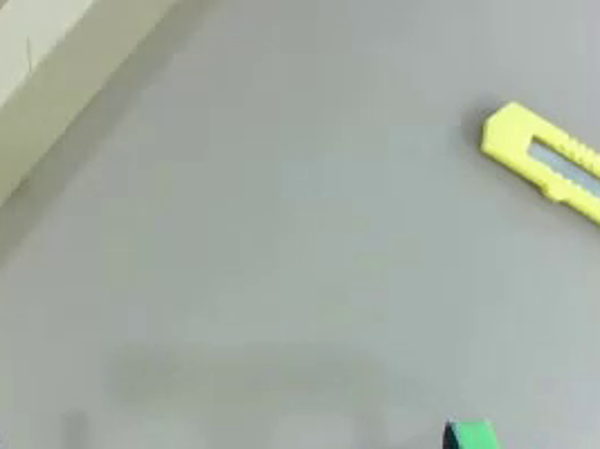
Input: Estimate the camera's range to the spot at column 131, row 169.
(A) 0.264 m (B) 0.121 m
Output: (A)
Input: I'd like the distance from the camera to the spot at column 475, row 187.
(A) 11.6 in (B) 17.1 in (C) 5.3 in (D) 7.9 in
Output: (A)
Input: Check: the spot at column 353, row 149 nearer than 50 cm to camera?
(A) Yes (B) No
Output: (A)
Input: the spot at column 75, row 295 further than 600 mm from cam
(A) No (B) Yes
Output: (A)
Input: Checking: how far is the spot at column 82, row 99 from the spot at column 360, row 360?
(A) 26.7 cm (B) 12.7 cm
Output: (B)
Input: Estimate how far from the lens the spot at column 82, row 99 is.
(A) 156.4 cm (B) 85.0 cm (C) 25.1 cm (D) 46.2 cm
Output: (C)
